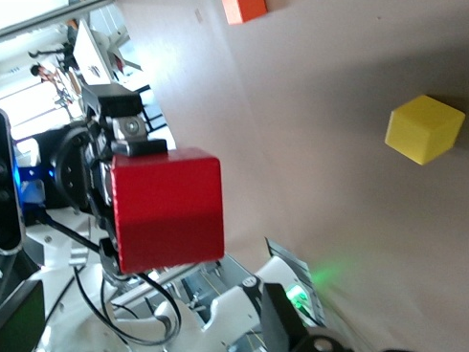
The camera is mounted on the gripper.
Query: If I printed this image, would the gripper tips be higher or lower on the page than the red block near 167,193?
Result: lower
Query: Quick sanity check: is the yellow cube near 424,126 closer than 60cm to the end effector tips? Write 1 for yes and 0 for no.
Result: 1
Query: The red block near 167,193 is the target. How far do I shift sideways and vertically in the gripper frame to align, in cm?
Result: right by 0.3cm and up by 3.4cm
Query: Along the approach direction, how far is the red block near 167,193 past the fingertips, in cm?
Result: 4.6cm
